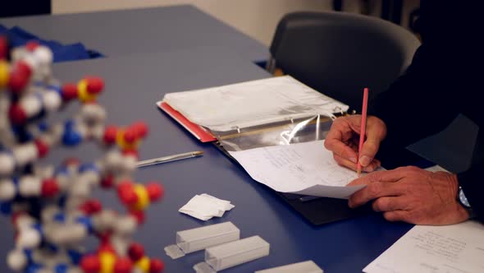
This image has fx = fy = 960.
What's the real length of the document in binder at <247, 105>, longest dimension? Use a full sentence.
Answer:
The estimate for the length of the document in binder at <247, 105> is 32 centimetres.
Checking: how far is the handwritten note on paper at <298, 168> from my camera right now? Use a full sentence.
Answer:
In this image, the depth of the handwritten note on paper at <298, 168> is roughly 146 centimetres.
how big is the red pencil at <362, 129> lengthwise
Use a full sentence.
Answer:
Based on the photo, the length of the red pencil at <362, 129> is estimated at 14 centimetres.
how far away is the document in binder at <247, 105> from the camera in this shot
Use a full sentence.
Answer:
The estimated depth of the document in binder at <247, 105> from the camera is 165 centimetres.
